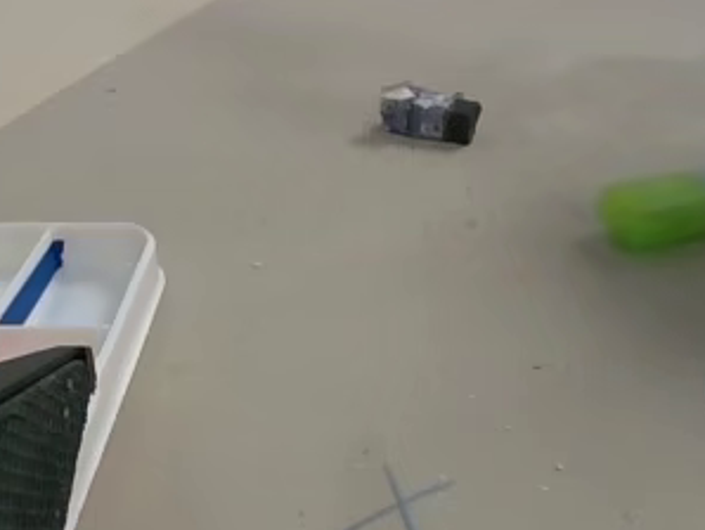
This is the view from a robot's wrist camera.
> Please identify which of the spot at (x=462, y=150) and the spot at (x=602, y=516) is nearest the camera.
the spot at (x=602, y=516)
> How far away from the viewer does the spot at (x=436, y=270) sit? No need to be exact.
roughly 311 mm
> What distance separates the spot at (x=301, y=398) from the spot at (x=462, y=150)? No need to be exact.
roughly 180 mm
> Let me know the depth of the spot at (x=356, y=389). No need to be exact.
roughly 257 mm
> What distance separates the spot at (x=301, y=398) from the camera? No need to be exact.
roughly 253 mm
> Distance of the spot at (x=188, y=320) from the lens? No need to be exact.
roughly 287 mm
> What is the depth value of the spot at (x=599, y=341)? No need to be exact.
roughly 274 mm
